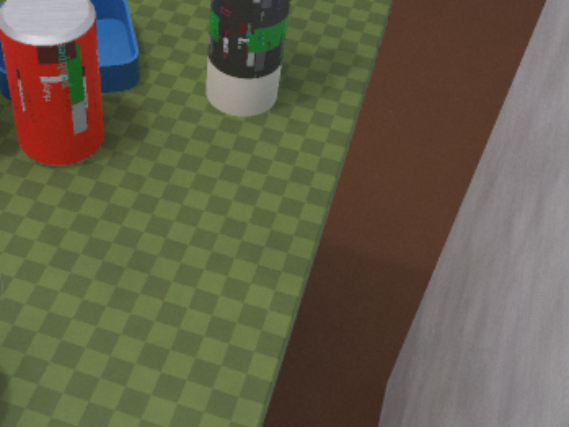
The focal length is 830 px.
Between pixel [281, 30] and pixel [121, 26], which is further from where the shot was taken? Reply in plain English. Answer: Between pixel [121, 26] and pixel [281, 30], the more distant from the lens is pixel [121, 26].
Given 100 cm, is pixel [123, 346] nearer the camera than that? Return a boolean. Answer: True
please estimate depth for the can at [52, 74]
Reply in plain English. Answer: The range from the camera to the can at [52, 74] is 54.7 cm.
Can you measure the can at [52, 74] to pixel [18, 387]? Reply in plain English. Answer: The Euclidean distance from the can at [52, 74] to pixel [18, 387] measures 20.7 cm.
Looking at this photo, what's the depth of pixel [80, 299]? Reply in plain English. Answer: The distance from the camera to pixel [80, 299] is 54.3 cm.
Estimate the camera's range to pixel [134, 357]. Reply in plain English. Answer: The range from the camera to pixel [134, 357] is 51.9 cm.
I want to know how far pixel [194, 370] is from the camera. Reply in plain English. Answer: The depth of pixel [194, 370] is 51.9 cm.
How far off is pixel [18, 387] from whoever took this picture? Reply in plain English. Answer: The estimated depth of pixel [18, 387] from the camera is 49.6 cm.
